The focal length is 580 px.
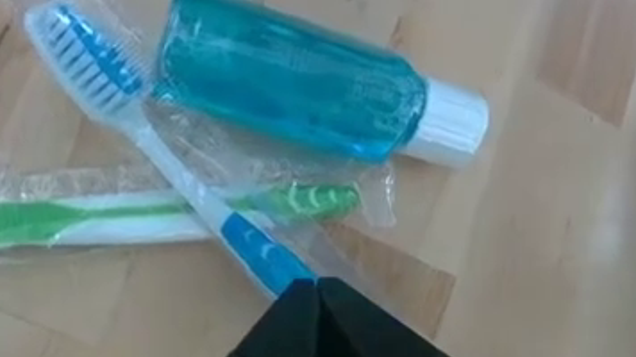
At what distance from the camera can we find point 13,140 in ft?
0.456

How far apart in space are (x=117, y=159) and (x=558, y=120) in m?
0.144

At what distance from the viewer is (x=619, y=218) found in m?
0.205

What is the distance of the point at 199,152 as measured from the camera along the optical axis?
0.151m

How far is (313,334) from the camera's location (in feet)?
0.262

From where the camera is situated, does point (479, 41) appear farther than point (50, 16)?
Yes

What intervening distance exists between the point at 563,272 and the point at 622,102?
0.218ft

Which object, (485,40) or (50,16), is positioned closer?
(50,16)

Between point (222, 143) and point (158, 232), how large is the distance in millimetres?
30

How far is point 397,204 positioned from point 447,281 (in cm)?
2.8

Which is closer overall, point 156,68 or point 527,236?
point 156,68

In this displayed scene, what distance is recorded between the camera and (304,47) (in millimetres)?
151

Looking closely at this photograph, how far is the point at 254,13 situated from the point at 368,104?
3.8cm

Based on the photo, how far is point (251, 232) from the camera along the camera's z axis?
143 mm

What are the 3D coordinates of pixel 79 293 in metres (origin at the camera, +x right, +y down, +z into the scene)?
(-0.060, 0.029, 0.139)

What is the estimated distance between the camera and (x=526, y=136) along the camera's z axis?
0.196 m

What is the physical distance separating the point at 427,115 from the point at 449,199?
0.114ft

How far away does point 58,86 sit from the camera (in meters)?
0.145

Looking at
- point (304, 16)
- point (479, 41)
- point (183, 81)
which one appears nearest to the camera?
point (183, 81)

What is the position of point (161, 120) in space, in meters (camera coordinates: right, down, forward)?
(-0.039, -0.014, 0.141)

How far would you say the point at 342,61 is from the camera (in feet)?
0.503

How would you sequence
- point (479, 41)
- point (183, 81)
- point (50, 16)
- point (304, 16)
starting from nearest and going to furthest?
point (50, 16) < point (183, 81) < point (304, 16) < point (479, 41)

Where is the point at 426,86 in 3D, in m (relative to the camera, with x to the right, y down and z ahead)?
(0.029, -0.025, 0.161)
